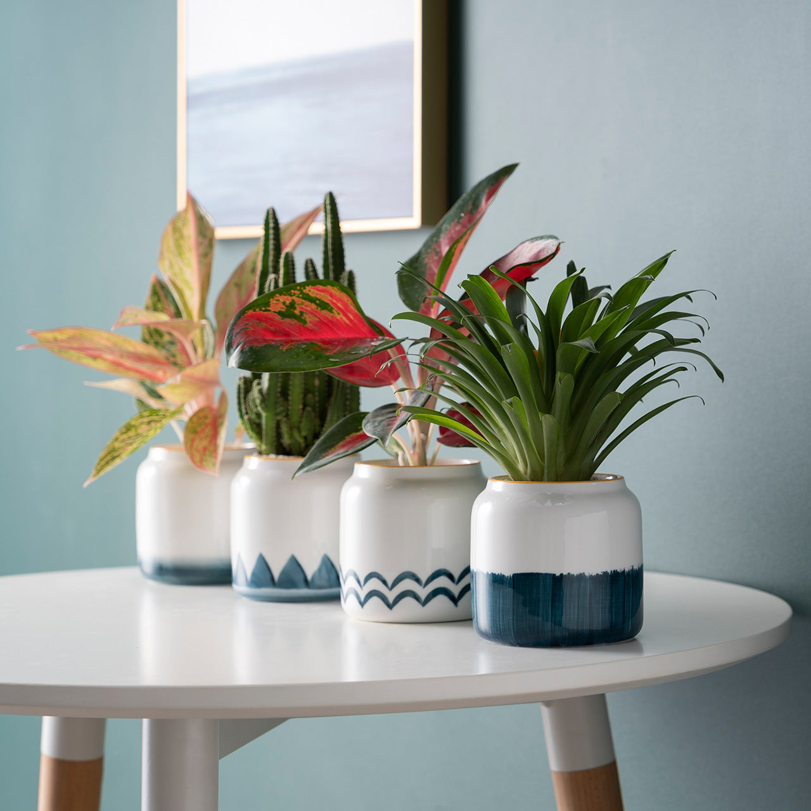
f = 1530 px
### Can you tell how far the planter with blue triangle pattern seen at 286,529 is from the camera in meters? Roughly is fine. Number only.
1.4

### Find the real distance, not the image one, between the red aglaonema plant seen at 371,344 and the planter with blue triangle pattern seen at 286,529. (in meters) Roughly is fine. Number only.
0.2

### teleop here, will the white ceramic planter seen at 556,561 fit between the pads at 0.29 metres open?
yes

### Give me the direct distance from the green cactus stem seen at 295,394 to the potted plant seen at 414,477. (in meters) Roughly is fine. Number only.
0.2

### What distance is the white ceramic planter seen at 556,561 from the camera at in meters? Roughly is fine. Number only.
1.2

